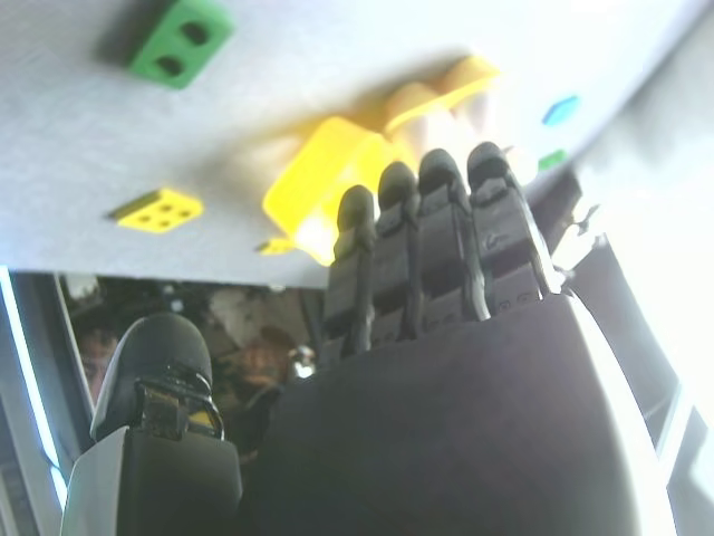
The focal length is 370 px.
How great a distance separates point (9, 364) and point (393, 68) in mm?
459

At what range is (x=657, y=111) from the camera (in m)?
0.47

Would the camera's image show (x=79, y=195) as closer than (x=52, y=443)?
Yes

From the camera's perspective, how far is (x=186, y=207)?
261mm

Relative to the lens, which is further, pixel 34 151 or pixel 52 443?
pixel 52 443

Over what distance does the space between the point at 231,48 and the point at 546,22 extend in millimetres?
201

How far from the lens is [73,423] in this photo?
0.40 meters

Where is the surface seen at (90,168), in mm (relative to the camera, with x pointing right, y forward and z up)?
(-157, 195, 63)

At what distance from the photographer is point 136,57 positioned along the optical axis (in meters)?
0.14

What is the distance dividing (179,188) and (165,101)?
8.3cm

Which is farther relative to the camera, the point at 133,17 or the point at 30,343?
the point at 30,343

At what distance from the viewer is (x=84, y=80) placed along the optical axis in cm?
14.7

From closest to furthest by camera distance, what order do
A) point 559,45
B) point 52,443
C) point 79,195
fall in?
point 79,195
point 559,45
point 52,443

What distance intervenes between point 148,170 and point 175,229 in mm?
89

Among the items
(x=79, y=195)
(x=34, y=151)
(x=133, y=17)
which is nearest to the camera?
(x=133, y=17)

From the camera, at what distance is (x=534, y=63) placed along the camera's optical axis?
27.8cm

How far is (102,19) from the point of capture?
0.13 meters

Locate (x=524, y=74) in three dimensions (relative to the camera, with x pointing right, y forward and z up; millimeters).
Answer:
(112, 287, 166)

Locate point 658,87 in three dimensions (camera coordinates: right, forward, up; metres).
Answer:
(0.340, 0.443, 0.244)

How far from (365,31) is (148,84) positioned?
10.5 centimetres

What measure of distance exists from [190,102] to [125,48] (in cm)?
3.9

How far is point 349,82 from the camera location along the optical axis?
212 mm

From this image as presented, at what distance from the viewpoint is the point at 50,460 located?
1.200 feet
